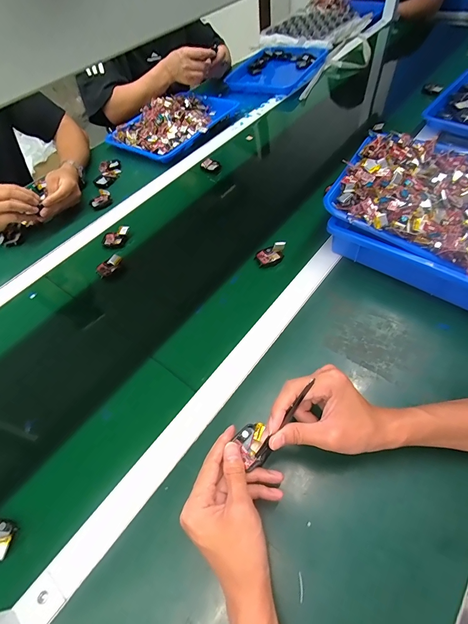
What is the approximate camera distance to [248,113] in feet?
2.919

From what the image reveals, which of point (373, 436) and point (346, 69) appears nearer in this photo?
point (373, 436)

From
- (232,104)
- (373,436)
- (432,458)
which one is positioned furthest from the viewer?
(232,104)

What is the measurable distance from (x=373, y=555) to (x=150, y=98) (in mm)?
1123

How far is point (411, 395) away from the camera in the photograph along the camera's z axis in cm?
40.1

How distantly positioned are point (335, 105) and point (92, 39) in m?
1.255

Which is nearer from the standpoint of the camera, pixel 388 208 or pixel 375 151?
pixel 388 208

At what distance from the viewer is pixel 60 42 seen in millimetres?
897

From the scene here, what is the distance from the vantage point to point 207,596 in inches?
12.26

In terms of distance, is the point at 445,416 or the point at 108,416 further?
the point at 108,416

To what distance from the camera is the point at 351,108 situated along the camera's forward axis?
1.632 m

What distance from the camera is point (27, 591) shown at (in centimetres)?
32.3

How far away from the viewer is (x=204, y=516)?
11.30 inches

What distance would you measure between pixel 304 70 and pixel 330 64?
10.0 cm

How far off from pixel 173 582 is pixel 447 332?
467 mm

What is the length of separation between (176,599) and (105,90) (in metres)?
1.154

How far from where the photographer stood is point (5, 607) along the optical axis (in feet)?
1.021

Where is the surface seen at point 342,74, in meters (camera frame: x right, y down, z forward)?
(0.356, -0.780, 1.027)

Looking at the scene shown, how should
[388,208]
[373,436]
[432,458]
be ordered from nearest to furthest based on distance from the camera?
1. [373,436]
2. [432,458]
3. [388,208]

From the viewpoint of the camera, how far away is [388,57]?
1575 mm

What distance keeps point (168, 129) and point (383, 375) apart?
0.795 meters

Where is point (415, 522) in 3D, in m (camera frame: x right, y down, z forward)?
(0.195, 0.227, 0.336)

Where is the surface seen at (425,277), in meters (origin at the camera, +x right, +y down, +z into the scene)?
(0.282, -0.051, 0.460)
